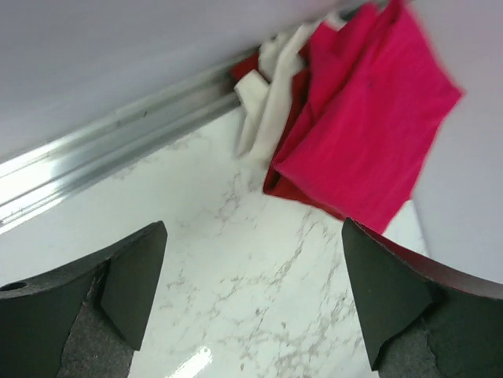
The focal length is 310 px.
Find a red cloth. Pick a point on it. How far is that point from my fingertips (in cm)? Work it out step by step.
Where the fingertips would meet: at (252, 228), depth: about 14.9 cm
Red cloth: at (358, 142), depth: about 32.8 cm
Ahead = object depth - fingertip depth = 32.8 - 14.9 = 17.9 cm
Right of the fingertips: about 11.1 cm
Down from the fingertips: about -7.0 cm
Distance = sqrt(ahead^2 + right^2 + down^2) = sqrt(17.9^2 + 11.1^2 + (-7.0)^2) = 22.2 cm
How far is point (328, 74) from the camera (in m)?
0.329
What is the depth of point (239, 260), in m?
0.458
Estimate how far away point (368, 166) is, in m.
0.338
